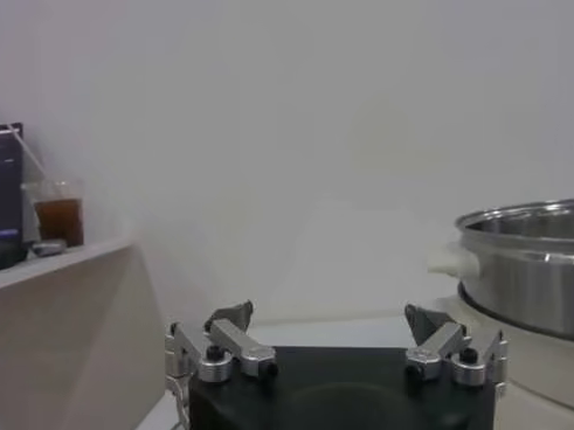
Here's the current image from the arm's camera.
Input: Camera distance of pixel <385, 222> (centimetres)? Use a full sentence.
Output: The estimated depth of pixel <385, 222> from the camera is 74.3 cm.
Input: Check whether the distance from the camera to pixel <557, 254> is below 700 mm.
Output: yes
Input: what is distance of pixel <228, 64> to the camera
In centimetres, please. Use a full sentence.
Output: The distance from the camera to pixel <228, 64> is 77.2 cm.
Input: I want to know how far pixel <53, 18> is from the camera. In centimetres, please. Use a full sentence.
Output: Measured from the camera, pixel <53, 18> is 83.5 cm away.
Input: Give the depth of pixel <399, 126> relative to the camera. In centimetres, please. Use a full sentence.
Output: Pixel <399, 126> is at a depth of 71.8 cm.
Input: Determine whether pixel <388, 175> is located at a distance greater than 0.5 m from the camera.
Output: yes
